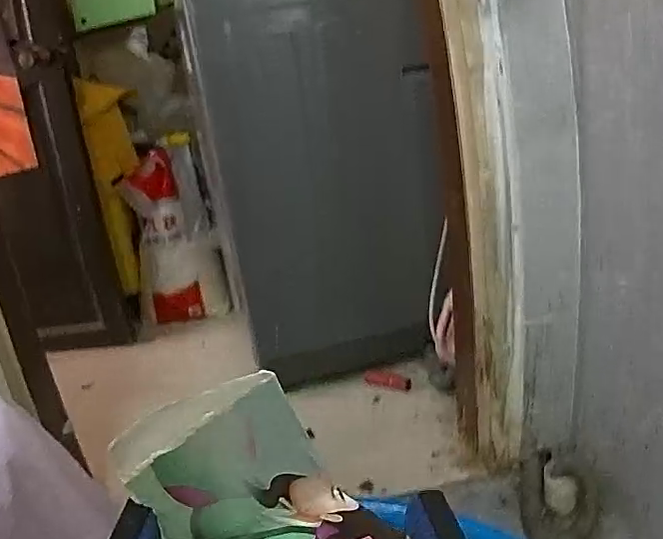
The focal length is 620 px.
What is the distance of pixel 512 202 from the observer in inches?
30.44

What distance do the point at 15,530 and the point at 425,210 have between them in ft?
3.233

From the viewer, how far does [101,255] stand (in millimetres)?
1525

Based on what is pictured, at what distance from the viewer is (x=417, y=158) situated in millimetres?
1130

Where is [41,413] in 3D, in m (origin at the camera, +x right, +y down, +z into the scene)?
(-0.437, 0.210, 0.835)

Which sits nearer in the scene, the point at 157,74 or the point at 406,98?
the point at 406,98

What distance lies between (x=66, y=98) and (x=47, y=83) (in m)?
0.063

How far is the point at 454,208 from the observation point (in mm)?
871

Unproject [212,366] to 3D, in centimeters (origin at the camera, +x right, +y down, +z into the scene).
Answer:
(-27.8, 22.4, 140.3)

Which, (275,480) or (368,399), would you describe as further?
(368,399)

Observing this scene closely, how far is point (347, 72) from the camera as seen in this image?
41.74 inches

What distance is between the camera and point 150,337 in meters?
1.597

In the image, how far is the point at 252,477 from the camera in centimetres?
11.3

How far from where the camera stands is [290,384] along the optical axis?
1.231 m

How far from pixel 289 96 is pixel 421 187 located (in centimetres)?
30.0

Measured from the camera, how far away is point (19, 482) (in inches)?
11.87

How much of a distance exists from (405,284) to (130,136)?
36.14 inches

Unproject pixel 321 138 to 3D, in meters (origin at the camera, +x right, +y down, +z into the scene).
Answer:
(-0.016, -0.234, 1.084)

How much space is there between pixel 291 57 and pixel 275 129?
13.2 cm

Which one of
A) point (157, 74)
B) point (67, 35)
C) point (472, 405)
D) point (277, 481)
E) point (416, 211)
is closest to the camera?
point (277, 481)

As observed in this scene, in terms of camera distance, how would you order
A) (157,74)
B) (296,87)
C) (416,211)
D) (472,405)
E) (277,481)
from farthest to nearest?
(157,74), (416,211), (296,87), (472,405), (277,481)

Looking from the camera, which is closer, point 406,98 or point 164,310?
point 406,98

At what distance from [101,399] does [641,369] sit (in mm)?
1126
